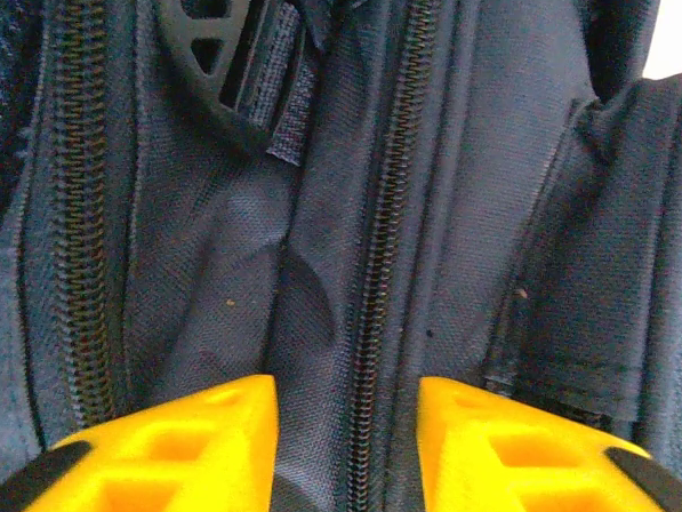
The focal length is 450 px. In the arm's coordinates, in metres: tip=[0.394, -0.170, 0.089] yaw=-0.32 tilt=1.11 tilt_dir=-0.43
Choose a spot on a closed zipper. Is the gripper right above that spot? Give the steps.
Closed zipper: at (374, 329)
Where the gripper would land: (347, 399)
Offset right in the image ≈ 0.004 m
Offset up in the image ≈ 0.018 m
Image right, in the arm's axes = (cos(yaw), sin(yaw)) = (cos(-0.32), sin(-0.32)) = (0.949, -0.315)
Image up, in the arm's axes = (-sin(yaw), cos(yaw)) = (0.315, 0.949)
Move = offset right × image right + offset up × image up = 0.004 × (0.949, -0.315) + 0.018 × (0.315, 0.949) = (0.009, 0.016) m
Goal = tip + move = (0.394, -0.170) + (0.009, 0.016) = (0.403, -0.154) m
Length of the move = √(0.009² + 0.016²) = 0.018 m
Lined up (within 0.02 m)? 0.018 < 0.02, so yes
